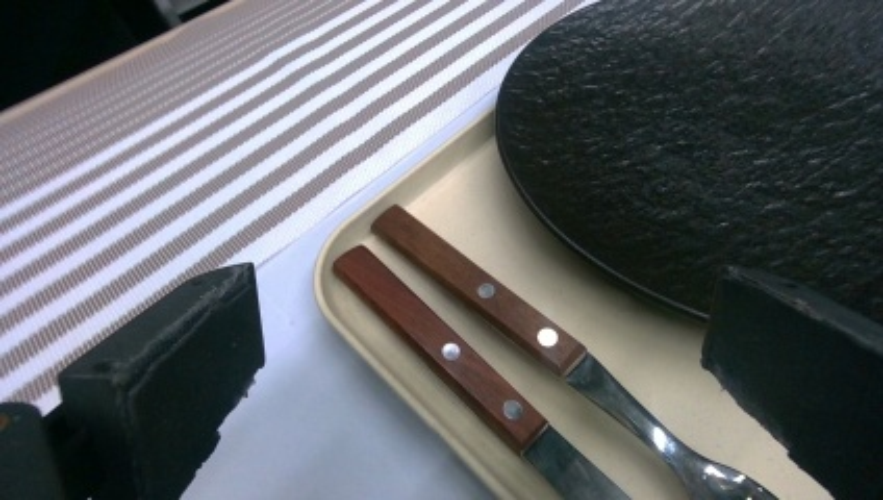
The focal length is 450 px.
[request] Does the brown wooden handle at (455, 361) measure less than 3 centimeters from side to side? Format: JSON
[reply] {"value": true}
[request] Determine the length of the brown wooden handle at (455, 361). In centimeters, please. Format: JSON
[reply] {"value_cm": 9.7}
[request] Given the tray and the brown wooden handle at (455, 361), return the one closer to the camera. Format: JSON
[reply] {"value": "brown wooden handle"}
